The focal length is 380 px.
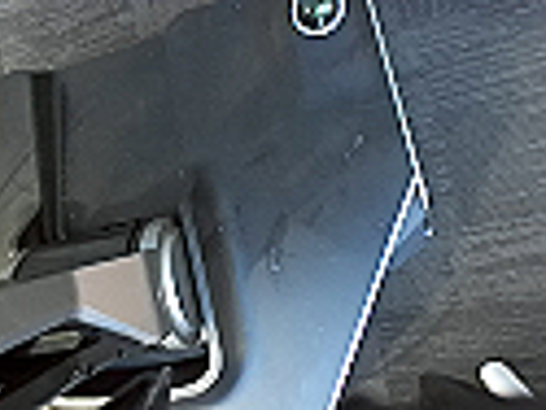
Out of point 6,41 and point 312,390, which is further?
point 6,41

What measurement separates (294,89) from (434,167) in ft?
1.20

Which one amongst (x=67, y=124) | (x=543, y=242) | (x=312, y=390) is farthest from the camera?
(x=543, y=242)

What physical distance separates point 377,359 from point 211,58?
56.9 centimetres

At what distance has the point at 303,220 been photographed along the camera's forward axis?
396 millimetres

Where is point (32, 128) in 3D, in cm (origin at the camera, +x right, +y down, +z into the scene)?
(-30.7, -9.8, 45.9)

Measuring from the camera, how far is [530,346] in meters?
0.66

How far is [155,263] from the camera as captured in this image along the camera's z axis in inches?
12.40

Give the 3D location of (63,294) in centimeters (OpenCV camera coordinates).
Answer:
(-12.8, 5.5, 22.0)

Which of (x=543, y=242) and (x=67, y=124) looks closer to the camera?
(x=67, y=124)

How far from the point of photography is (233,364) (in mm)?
387

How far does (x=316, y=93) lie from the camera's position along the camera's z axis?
410 millimetres

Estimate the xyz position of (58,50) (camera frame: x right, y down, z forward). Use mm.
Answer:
(-440, -320, 744)

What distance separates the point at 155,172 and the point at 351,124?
0.23m

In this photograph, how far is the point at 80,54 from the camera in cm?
73.8

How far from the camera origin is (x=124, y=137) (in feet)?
1.55

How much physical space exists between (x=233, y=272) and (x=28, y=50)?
2.327ft

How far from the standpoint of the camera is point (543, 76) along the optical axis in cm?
65.4

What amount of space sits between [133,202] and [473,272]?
0.56 metres

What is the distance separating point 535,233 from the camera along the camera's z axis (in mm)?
656

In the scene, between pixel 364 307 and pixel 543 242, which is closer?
pixel 364 307

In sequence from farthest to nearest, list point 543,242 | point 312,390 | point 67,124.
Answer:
point 543,242 > point 67,124 > point 312,390

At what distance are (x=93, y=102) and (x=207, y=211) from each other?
239 mm
